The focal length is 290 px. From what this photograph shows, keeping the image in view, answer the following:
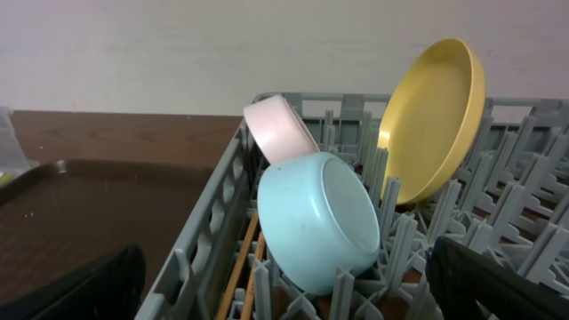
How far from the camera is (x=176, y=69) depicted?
583mm

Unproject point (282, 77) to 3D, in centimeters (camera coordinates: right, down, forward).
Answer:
(0.1, -15.9, 56.9)

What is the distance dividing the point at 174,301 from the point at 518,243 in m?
0.336

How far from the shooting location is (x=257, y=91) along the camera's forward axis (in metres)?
0.587

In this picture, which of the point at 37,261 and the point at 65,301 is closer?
the point at 65,301

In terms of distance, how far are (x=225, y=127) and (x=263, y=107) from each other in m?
0.268

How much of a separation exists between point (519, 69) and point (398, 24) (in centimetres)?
24.7

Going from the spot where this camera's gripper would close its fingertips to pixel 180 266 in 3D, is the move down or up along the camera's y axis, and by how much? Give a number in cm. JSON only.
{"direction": "down", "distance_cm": 3.5}

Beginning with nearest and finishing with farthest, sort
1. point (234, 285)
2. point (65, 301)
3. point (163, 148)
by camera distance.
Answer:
point (65, 301) → point (234, 285) → point (163, 148)

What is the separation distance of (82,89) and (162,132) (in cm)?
24.3

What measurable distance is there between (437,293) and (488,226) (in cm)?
15.9

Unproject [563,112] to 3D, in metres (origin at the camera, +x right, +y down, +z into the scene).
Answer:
(0.411, -0.067, 0.419)

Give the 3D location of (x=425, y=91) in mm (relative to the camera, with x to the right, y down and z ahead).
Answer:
(170, -80, 341)

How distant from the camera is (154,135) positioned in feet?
1.788

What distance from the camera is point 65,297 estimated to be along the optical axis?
0.062 meters

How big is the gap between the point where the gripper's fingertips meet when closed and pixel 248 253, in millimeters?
202

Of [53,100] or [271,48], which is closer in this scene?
[271,48]

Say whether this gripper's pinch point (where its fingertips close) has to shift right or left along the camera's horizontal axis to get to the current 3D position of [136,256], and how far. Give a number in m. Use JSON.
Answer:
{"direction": "left", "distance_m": 0.046}

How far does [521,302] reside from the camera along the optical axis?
0.195ft

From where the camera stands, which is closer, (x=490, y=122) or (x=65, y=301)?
(x=65, y=301)

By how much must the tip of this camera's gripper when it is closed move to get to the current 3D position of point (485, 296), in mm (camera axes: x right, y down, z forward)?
(50, -1, -25)

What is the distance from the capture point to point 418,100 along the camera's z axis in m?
0.348

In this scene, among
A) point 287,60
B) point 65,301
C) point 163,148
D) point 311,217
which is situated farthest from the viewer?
point 287,60

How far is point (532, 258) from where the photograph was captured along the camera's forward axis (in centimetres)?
22.9

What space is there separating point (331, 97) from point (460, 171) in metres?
0.210

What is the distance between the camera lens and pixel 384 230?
29.5 cm

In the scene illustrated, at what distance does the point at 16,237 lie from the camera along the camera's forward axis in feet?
1.061
